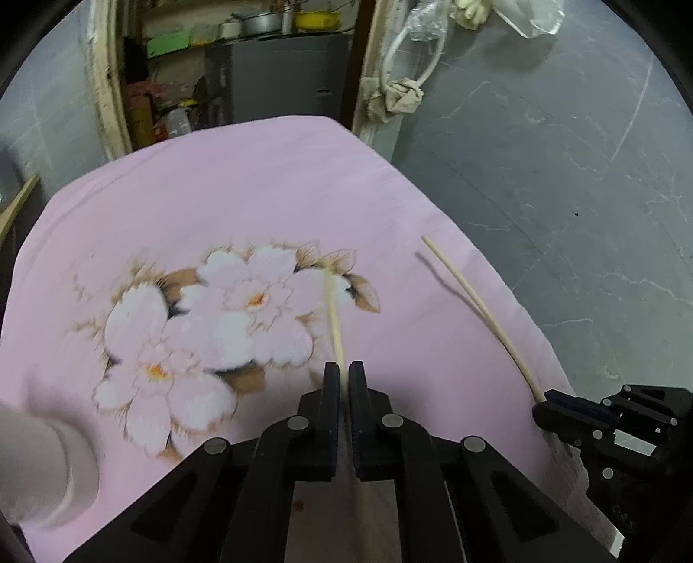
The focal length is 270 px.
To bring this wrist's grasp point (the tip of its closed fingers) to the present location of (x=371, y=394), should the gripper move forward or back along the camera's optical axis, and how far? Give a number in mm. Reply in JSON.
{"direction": "back", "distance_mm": 32}

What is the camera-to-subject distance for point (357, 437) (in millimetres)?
75

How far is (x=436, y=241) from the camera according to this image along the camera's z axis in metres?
0.206

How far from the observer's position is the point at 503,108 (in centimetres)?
41.5

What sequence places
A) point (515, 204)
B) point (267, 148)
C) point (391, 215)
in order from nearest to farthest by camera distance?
point (391, 215) → point (267, 148) → point (515, 204)

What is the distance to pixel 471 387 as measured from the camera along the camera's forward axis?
0.135 meters

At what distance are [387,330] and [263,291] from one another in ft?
0.250

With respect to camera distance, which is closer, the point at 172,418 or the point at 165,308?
the point at 172,418

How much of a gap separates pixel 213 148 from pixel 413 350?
11.55 inches

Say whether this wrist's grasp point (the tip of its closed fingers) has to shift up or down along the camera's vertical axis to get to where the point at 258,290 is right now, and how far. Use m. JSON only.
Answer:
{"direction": "up", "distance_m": 0.041}

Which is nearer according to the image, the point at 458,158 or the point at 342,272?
the point at 342,272

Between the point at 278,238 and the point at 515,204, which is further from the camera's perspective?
the point at 515,204

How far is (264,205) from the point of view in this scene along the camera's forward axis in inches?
7.77

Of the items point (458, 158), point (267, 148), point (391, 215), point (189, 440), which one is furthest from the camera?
point (458, 158)

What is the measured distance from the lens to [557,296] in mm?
496

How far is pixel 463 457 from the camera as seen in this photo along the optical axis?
61mm

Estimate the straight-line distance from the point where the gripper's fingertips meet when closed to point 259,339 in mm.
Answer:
47

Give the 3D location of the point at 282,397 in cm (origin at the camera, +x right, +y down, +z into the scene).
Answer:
(-2.8, 4.6, 12.0)

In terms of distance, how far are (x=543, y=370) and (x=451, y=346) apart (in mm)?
84

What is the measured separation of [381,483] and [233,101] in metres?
1.074

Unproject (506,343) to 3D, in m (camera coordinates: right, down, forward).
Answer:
(0.111, 0.028, 0.155)

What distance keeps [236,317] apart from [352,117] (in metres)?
0.825

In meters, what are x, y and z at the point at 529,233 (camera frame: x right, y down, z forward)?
(0.454, -0.166, 0.515)

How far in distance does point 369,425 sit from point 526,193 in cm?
65.2

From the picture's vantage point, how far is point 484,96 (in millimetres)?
435

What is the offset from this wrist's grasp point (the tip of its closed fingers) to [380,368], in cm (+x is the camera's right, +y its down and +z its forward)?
(2.0, 0.0, 0.6)

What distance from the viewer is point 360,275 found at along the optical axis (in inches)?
6.79
